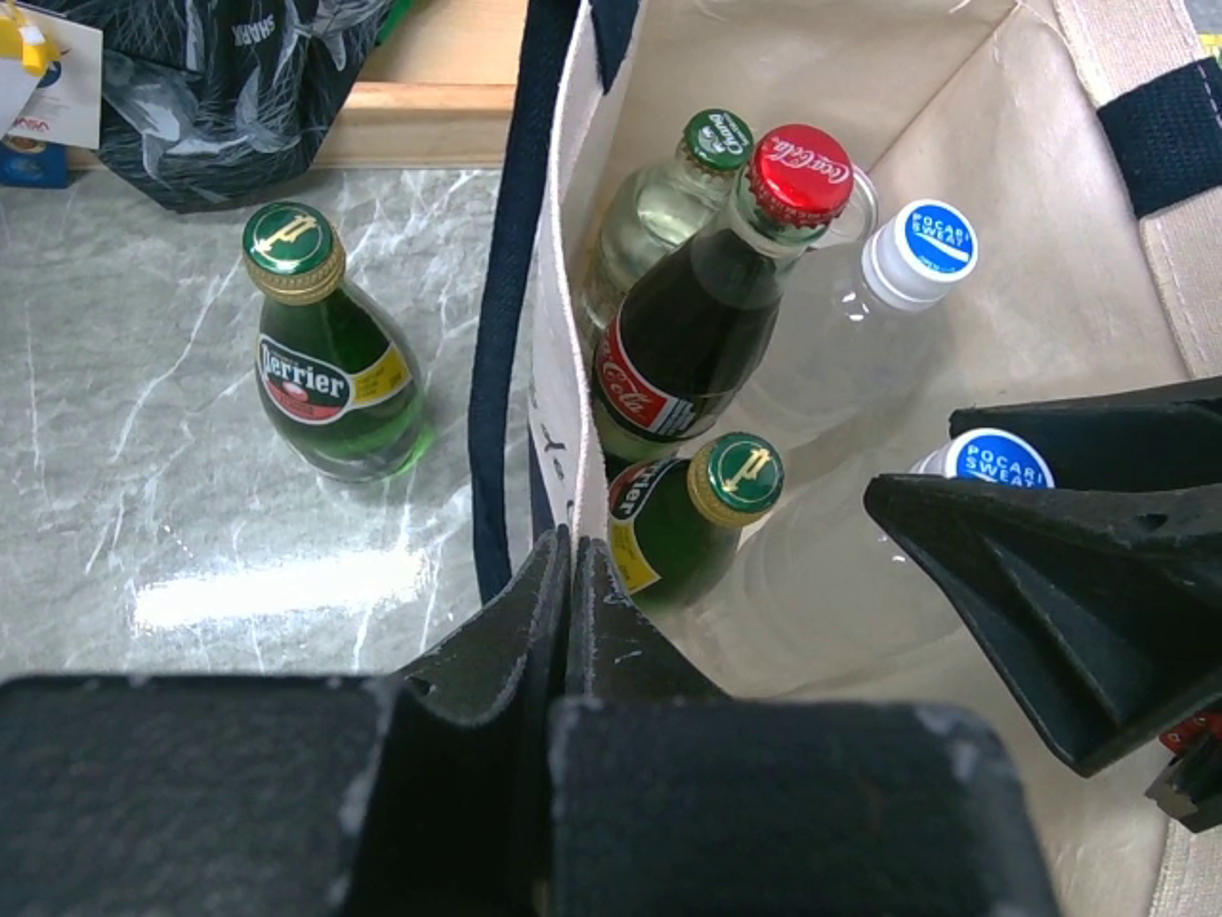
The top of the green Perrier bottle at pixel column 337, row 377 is 188 millimetres above the tabletop.
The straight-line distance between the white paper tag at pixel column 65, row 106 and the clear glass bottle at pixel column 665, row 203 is 284 millimetres.
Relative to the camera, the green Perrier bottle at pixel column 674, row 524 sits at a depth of 262 millimetres.
